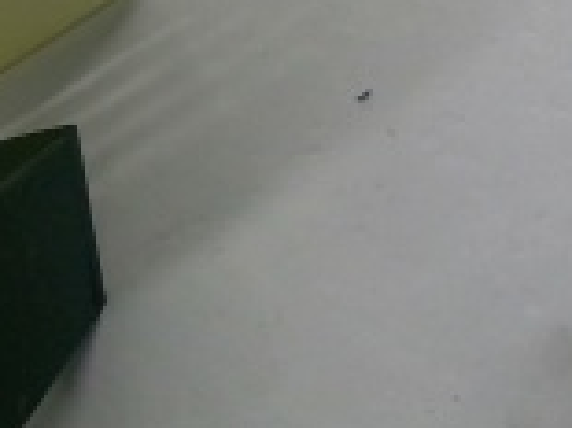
Q: Does pixel (367, 370) fall at a range of less than 5 centimetres from the camera?
A: no
Q: Estimate the camera's range to pixel (385, 289). I need it in cm.
A: Estimated at 9.7 centimetres.
Q: If I'm looking through this camera, how far away is pixel (426, 190), in cm?
A: Roughly 10.1 centimetres from the viewpoint.
Q: How far are pixel (385, 289) and pixel (23, 330) from each other, in cm?
A: approx 4.0 centimetres
Q: How far back from the lens is pixel (23, 330), in cm?
A: It's roughly 8.1 centimetres from the lens.
Q: How far back from the lens is pixel (378, 223), in cm?
A: About 10.1 centimetres.
Q: How far does pixel (511, 171) lie from the point of view of this shot, in cm?
A: I'd estimate 10.1 centimetres.
